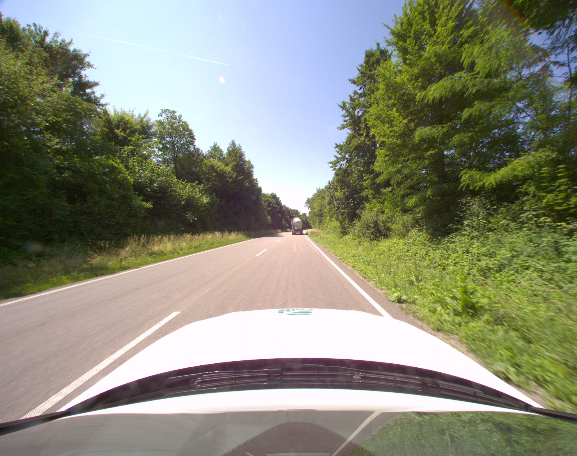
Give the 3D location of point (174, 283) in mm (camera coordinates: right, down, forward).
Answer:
(-3335, 1570, 6104)

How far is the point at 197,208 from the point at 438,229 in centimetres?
2364

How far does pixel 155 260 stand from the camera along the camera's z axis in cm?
1024

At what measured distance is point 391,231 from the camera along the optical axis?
15.6 metres

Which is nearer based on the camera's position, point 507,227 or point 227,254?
point 507,227

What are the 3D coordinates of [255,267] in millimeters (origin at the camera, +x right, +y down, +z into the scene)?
(-1467, 1592, 8590)

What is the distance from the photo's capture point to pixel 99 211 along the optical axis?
12.0m

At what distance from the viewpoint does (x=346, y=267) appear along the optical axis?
28.4 feet

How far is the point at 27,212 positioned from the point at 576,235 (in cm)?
1798

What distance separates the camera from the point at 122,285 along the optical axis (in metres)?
5.89

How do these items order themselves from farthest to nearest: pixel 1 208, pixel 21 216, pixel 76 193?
pixel 76 193 → pixel 21 216 → pixel 1 208

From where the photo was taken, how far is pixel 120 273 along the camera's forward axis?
7393mm

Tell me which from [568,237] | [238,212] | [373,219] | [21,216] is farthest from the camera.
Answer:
[238,212]

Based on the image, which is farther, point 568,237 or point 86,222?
point 86,222

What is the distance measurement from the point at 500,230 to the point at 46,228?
18.1m

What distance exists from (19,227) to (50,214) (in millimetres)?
1564

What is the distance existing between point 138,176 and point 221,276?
1709 cm

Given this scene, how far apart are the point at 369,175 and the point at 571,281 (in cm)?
1511

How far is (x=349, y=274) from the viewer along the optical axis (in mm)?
7019

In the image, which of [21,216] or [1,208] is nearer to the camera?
[1,208]

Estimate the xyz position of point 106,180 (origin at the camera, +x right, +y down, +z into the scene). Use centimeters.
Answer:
(-1102, -270, 1277)

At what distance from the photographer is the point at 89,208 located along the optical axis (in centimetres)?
1134

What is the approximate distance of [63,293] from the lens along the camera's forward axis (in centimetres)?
514
